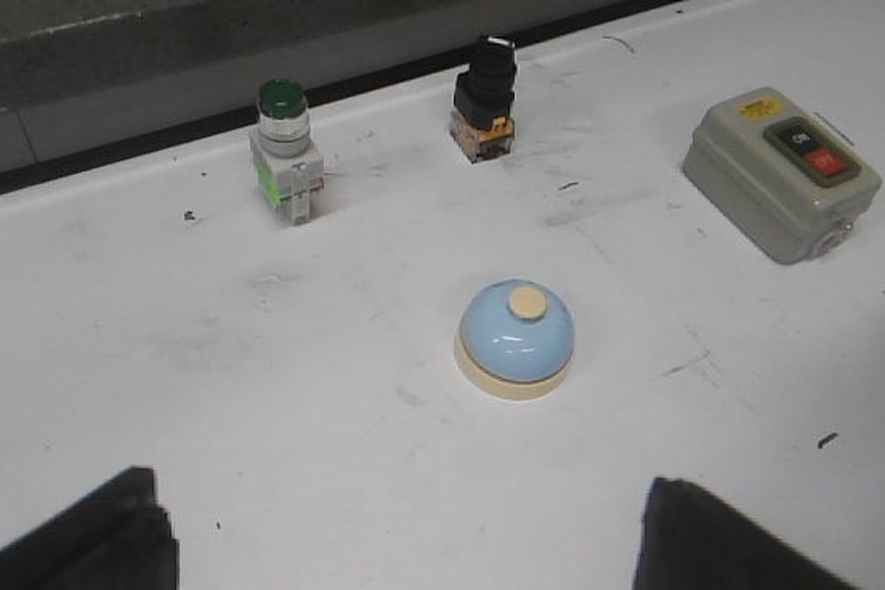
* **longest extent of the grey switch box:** 11 cm.
